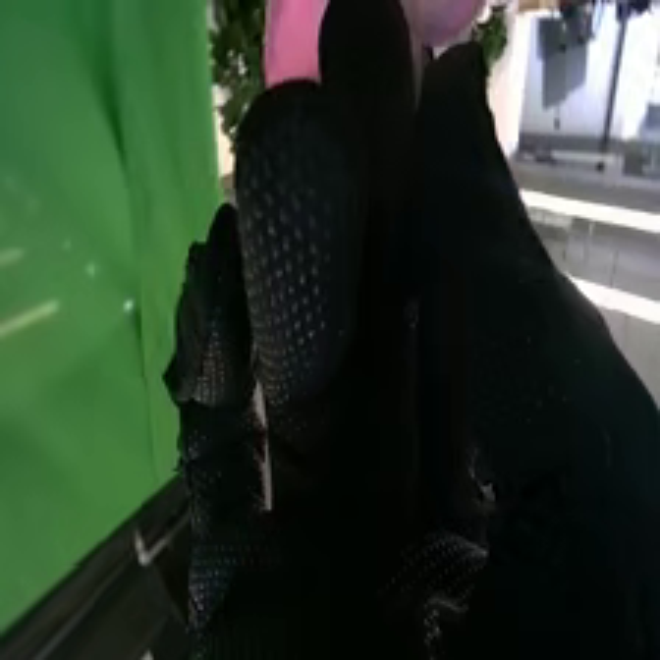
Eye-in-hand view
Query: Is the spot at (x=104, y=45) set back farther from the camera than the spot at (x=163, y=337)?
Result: No.
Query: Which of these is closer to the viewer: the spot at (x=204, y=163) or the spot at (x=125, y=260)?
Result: The spot at (x=125, y=260).
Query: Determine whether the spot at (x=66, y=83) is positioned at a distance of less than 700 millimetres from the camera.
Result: No.
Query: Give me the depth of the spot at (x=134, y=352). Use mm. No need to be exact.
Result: 1174 millimetres.
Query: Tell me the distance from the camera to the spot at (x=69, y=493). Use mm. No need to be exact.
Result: 1068 millimetres.
